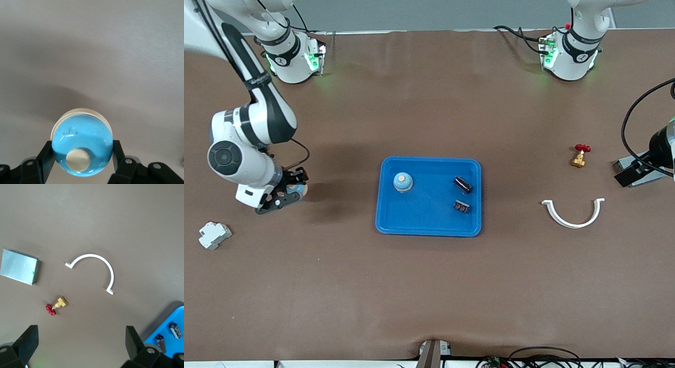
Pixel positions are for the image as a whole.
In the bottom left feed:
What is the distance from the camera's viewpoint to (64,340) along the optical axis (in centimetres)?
61.5

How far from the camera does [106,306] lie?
563mm

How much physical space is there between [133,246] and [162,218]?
0.409ft

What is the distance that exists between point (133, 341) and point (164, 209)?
488 mm

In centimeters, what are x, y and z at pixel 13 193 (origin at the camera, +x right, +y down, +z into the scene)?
(-27.6, -29.3, 52.2)

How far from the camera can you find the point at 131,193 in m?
0.478

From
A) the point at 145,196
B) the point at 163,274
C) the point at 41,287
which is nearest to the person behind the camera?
the point at 145,196

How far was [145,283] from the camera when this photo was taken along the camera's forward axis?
0.529 m

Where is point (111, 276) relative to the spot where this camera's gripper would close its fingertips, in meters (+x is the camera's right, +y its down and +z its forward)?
(0.079, -0.063, 0.350)

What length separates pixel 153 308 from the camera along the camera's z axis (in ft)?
1.784

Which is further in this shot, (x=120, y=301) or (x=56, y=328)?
(x=56, y=328)

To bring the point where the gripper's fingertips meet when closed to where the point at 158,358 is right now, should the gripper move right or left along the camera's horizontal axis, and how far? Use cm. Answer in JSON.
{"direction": "right", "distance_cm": 5.5}

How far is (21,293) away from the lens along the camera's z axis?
1.956ft

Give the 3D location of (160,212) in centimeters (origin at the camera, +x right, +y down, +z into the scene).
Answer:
(21.9, -20.6, 47.9)

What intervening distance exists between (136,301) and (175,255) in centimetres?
20.6

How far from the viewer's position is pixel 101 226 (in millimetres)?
509

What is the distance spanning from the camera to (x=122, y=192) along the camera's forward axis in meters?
0.481

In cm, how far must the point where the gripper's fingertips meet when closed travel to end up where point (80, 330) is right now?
46.0

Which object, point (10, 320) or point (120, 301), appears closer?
point (120, 301)

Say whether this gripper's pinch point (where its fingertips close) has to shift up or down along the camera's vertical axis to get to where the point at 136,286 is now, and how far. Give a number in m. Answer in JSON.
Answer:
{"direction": "up", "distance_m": 0.027}

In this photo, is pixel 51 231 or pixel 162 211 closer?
pixel 162 211

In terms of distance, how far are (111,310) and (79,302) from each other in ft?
0.420

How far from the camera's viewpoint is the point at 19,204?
528mm

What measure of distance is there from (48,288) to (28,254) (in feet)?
0.497

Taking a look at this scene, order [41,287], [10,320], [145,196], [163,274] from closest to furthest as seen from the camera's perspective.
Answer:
1. [145,196]
2. [163,274]
3. [41,287]
4. [10,320]

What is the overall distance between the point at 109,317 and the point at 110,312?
0.021 meters

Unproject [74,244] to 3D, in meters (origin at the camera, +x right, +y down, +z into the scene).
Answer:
(-0.061, -0.113, 0.532)
